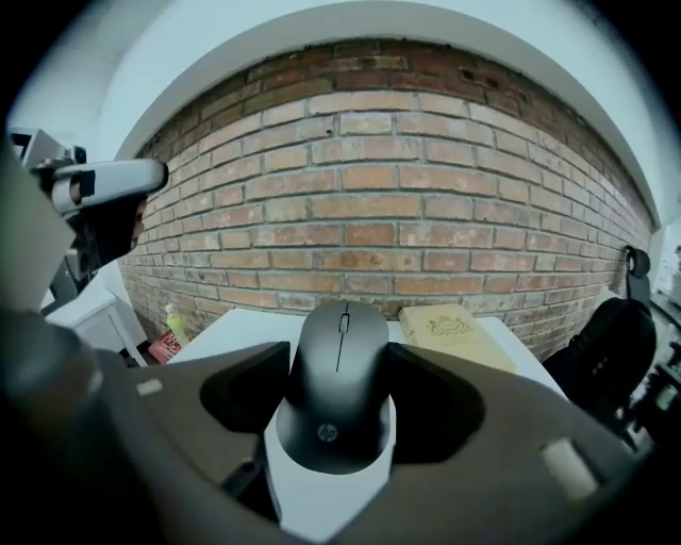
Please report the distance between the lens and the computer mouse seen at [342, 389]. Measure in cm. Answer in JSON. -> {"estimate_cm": 6.7}
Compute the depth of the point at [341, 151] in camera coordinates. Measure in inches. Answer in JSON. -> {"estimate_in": 11.5}
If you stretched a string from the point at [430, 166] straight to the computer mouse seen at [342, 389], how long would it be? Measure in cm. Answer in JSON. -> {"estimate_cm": 38.7}
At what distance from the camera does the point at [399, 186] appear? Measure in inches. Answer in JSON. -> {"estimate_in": 11.8}
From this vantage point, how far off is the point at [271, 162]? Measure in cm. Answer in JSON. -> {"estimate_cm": 31.8}
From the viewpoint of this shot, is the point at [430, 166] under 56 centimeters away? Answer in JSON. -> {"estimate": true}
